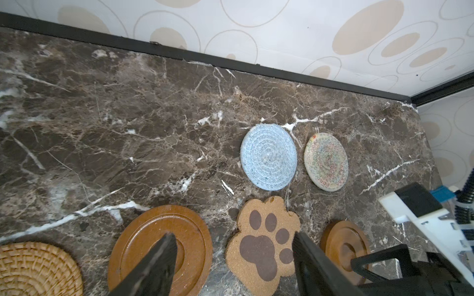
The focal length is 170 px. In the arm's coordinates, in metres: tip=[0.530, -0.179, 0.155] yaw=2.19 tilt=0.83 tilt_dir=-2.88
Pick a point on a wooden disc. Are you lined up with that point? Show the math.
Wooden disc: at (175, 219)
Spot straight below the gripper: (196, 222)
Error right in the picture ~ -0.026 m
Error up in the picture ~ 0.005 m
Picture right, in the arm's axes = (cos(yaw), sin(yaw)) = (cos(2.19), sin(2.19)) = (-0.580, 0.814)
Picture up, in the arm's axes = (-sin(yaw), cos(yaw)) = (-0.814, -0.580)
Move = error right * picture right + error up * picture up = -0.026 * (-0.580, 0.814) + 0.005 * (-0.814, -0.580) = (0.011, -0.024) m
Target = tip + move = (0.530, -0.179) + (0.011, -0.024) = (0.541, -0.203) m
Length of the move = sqrt(0.011**2 + (-0.024)**2) = 0.026 m
Lined up (within 0.02 m)? 0.026 >= 0.02, so no
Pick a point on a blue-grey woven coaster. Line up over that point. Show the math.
Blue-grey woven coaster: at (267, 148)
Spot straight below the gripper: (196, 222)
Error right in the picture ~ 0.110 m
Error up in the picture ~ 0.102 m
Picture right, in the arm's axes = (cos(yaw), sin(yaw)) = (cos(2.19), sin(2.19)) = (-0.580, 0.814)
Picture up, in the arm's axes = (-sin(yaw), cos(yaw)) = (-0.814, -0.580)
Move = error right * picture right + error up * picture up = 0.110 * (-0.580, 0.814) + 0.102 * (-0.814, -0.580) = (-0.147, 0.030) m
Target = tip + move = (0.530, -0.179) + (-0.147, 0.030) = (0.383, -0.149) m
Length of the move = sqrt((-0.147)**2 + 0.030**2) = 0.150 m
Lined up before the move (within 0.02 m)? 0.150 >= 0.02, so no
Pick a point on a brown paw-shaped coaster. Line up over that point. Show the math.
Brown paw-shaped coaster: at (259, 253)
Spot straight below the gripper: (196, 222)
Error right in the picture ~ 0.089 m
Error up in the picture ~ -0.041 m
Picture right, in the arm's axes = (cos(yaw), sin(yaw)) = (cos(2.19), sin(2.19)) = (-0.580, 0.814)
Picture up, in the arm's axes = (-sin(yaw), cos(yaw)) = (-0.814, -0.580)
Move = error right * picture right + error up * picture up = 0.089 * (-0.580, 0.814) + (-0.041) * (-0.814, -0.580) = (-0.018, 0.096) m
Target = tip + move = (0.530, -0.179) + (-0.018, 0.096) = (0.512, -0.083) m
Length of the move = sqrt((-0.018)**2 + 0.096**2) = 0.098 m
Lined up before the move (within 0.02 m)? 0.098 >= 0.02, so no
